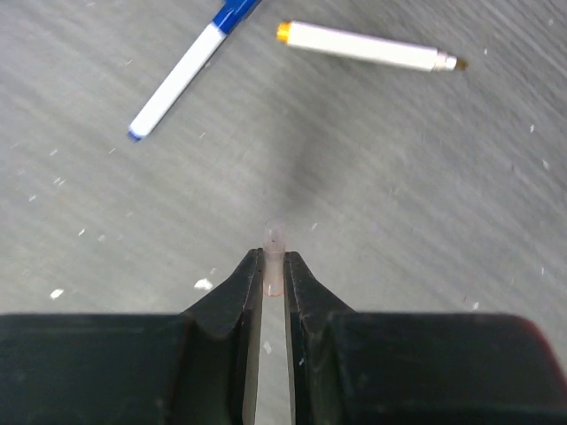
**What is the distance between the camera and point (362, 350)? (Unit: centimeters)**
about 3.2 cm

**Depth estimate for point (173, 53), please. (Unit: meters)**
about 0.172 m

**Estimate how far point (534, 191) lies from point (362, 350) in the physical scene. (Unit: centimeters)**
about 20.1 cm

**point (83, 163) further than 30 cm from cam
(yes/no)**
no

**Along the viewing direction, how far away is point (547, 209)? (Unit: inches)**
about 7.4 in

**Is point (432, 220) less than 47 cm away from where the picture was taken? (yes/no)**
yes

